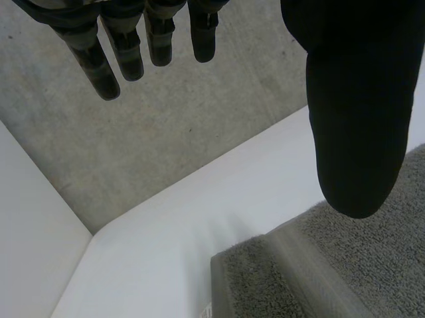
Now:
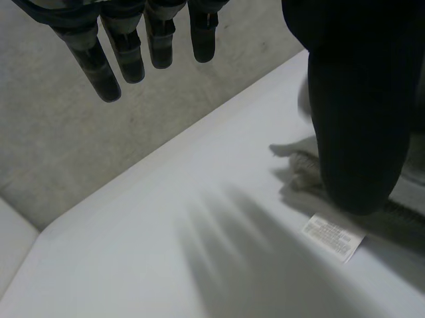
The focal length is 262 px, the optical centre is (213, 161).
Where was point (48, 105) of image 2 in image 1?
[114, 110]
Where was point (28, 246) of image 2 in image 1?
[83, 247]
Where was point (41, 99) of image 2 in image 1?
[108, 104]
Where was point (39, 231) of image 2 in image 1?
[92, 234]
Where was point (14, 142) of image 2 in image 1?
[79, 144]
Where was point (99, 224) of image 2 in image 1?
[160, 234]
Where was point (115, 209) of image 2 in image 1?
[176, 219]
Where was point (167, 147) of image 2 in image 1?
[224, 159]
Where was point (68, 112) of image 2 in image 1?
[131, 118]
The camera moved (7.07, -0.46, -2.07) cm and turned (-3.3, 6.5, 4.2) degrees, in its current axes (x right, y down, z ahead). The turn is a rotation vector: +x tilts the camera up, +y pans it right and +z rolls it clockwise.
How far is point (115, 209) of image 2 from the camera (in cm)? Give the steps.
In image 1: (176, 219)
Lens distortion: small
Corrected for the turn = (176, 219) rotated by (3.3, -6.5, -4.2) degrees = (150, 208)
Disparity in x = 150 - 115 = 35 px
Pixels from centre = 150 - 213 = -63 px
Depth = (focal length · move right - pixels from centre · move ahead) / disparity = (262 · 7.07 - (-63) · (-2.07)) / 35 = (1852.34 - 130.41) / 35 = 1721.93 / 35 = 49.2 cm
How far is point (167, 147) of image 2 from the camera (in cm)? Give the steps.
In image 1: (224, 159)
Lens distortion: small
Corrected for the turn = (224, 159) rotated by (3.3, -6.5, -4.2) degrees = (194, 144)
Disparity in x = 194 - 167 = 27 px
Pixels from centre = 194 - 213 = -19 px
Depth = (focal length · move right - pixels from centre · move ahead) / disparity = (262 · 7.07 - (-19) · (-2.07)) / 27 = (1852.34 - 39.33) / 27 = 1813.01 / 27 = 67.1 cm
